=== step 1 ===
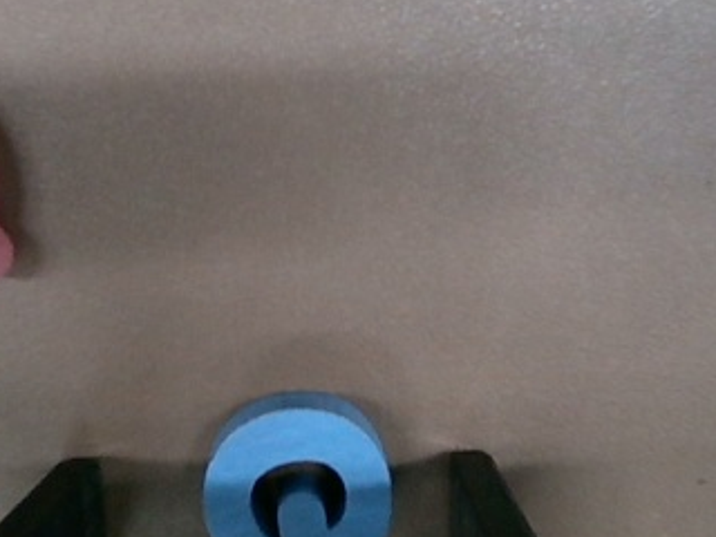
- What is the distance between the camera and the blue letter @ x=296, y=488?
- 5.7 inches
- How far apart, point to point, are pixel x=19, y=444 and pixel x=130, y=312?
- 1.2 inches
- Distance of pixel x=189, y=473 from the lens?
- 5.9 inches
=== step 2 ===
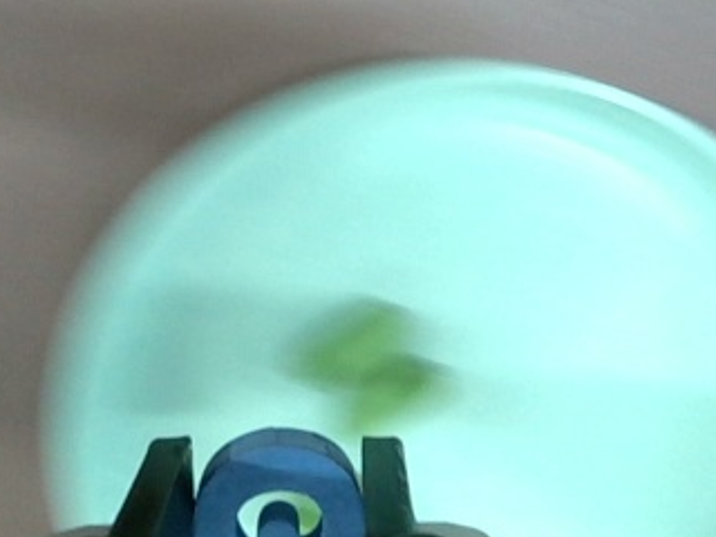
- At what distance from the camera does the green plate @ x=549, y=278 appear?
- 8.9 inches
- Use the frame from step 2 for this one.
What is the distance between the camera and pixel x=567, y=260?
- 8.8 inches
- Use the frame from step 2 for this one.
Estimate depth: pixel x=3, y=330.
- 9.2 inches
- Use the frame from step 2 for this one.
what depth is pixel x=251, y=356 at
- 9.1 inches
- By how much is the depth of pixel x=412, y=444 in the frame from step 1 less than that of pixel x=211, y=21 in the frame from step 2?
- 2.2 inches
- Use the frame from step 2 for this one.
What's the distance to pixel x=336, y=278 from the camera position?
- 8.8 inches
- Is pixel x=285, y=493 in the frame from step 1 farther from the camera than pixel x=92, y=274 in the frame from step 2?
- No
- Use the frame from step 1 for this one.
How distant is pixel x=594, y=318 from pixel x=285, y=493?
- 2.3 inches
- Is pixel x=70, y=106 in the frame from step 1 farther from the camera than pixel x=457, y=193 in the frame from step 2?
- No
